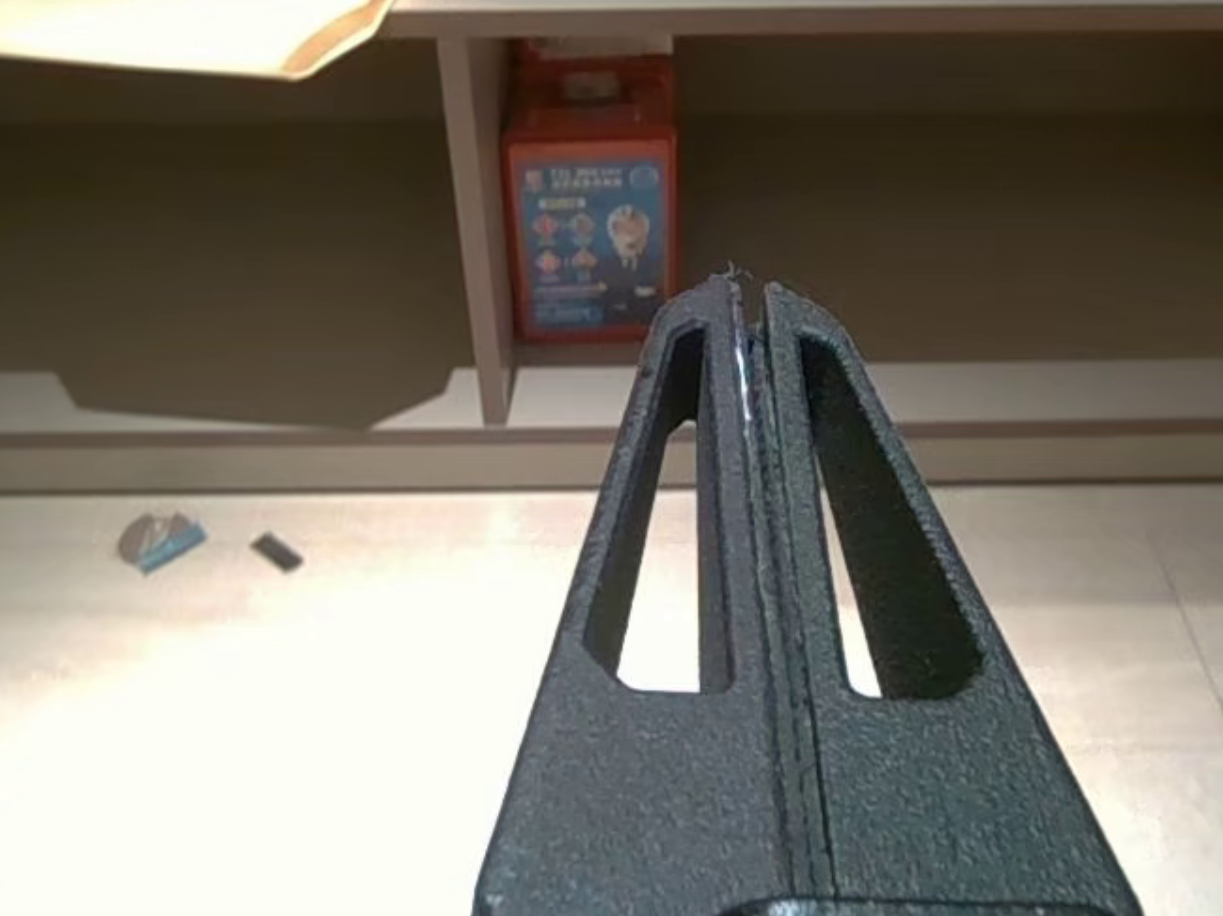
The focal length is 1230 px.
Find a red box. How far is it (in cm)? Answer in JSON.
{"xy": [587, 142], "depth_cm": 94.2}
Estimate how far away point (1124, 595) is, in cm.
94.2
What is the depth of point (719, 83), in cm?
132.6
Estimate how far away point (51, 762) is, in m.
0.83
